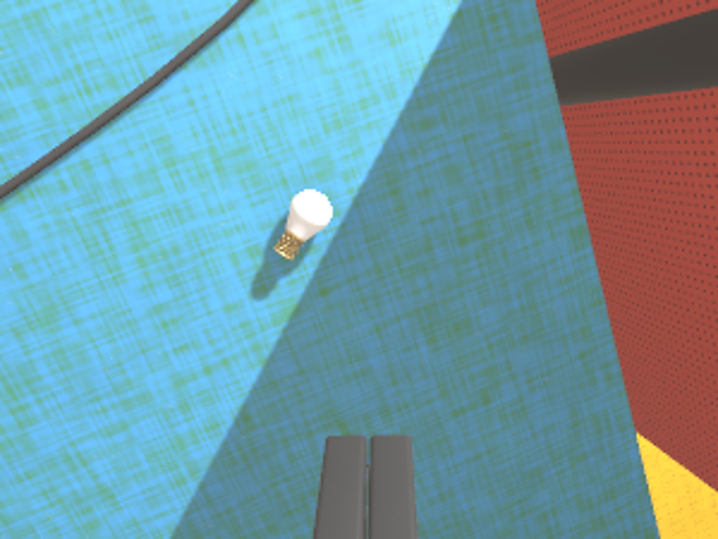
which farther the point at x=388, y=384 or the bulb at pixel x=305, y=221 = point at x=388, y=384
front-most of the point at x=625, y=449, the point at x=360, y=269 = point at x=360, y=269
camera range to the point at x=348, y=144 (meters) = 0.431
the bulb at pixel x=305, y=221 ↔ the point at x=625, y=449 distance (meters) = 0.364
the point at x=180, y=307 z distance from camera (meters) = 0.433
